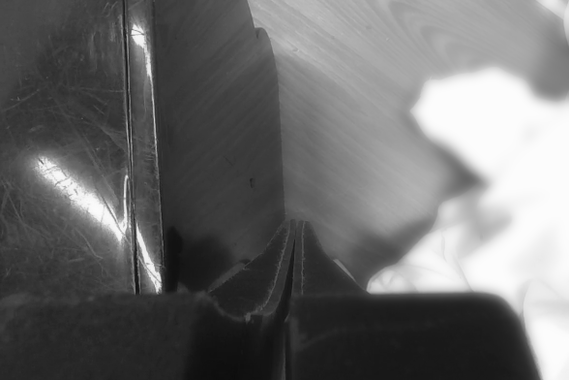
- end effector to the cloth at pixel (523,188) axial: 45 millimetres
